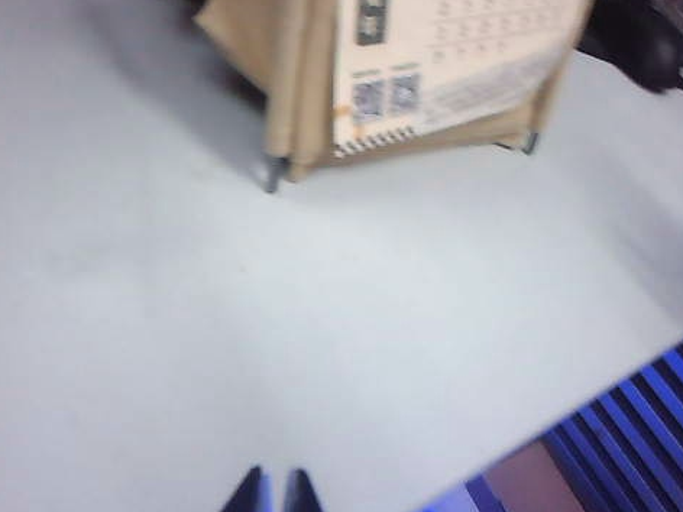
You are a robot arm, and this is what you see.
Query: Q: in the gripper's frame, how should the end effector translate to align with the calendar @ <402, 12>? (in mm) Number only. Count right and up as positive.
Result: 31, 24
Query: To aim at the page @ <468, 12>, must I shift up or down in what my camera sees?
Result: up
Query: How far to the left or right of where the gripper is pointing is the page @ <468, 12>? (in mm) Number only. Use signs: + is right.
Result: 62
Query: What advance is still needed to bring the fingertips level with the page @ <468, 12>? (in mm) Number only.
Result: 230
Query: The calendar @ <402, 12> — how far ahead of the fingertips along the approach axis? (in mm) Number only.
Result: 202
